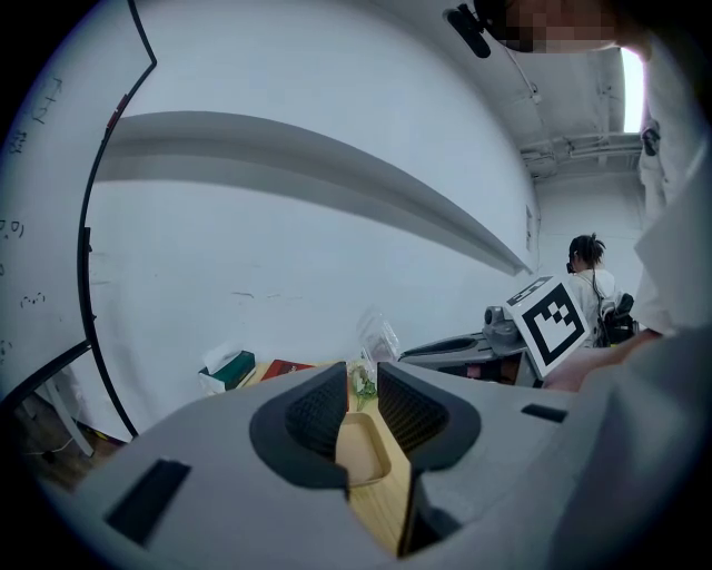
What's the distance from my viewpoint to the point at [323, 316] (inches)?

24 in

What's the depth of the point at [364, 409] in this frame (inches)?

16 in

Tell me the distance between the camera and the point at [292, 350]. Answer in inches.

22 in

I need the actual distance from the point at [364, 409] to the point at [387, 233], not the on-screen one. Answer in inches.

25 in

Guess how far the point at [230, 353] is from the lens. Answer in inches.

15 in

Find the depth of the point at [227, 229]. Answer in inches.

17 in

At what distance from the camera does the point at [283, 349] appear (inches)?

22 in

Estimate, in the real 3D scene, the distance from the point at [323, 316] to the point at [283, 349]. Answer in inches.

7 in

